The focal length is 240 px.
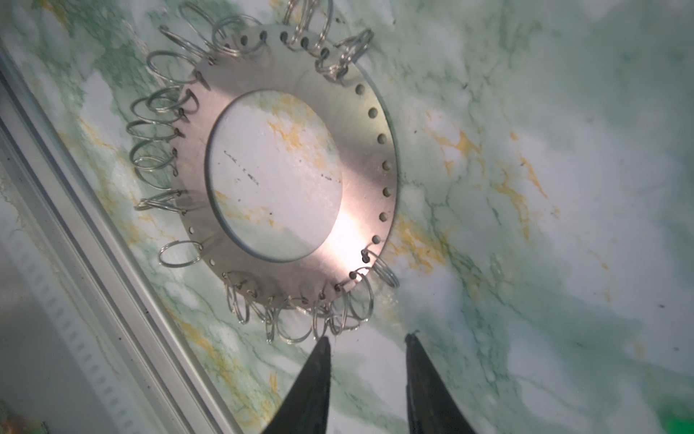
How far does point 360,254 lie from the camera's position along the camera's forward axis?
123 millimetres

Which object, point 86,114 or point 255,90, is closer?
point 255,90

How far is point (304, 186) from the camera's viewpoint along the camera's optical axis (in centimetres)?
12.5

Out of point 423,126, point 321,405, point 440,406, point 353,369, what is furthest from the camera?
point 353,369

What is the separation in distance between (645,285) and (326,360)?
0.417ft

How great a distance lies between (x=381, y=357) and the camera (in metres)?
0.13

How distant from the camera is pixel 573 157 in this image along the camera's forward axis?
94 millimetres

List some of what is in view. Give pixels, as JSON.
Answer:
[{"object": "ring", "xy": [178, 266]}]

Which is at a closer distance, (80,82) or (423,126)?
(423,126)

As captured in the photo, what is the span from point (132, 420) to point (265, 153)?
0.814 ft

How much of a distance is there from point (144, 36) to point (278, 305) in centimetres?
15.9

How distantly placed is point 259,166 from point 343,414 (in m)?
0.14

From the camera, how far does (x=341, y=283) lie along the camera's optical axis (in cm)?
12.9

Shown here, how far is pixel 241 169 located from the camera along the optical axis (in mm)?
133

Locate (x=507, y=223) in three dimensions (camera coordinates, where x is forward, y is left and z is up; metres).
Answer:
(0.104, -0.062, -0.004)

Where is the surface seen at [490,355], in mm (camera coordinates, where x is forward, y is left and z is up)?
(116, -62, -63)

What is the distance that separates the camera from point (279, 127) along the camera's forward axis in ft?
0.40

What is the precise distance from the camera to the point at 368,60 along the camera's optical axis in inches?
4.20
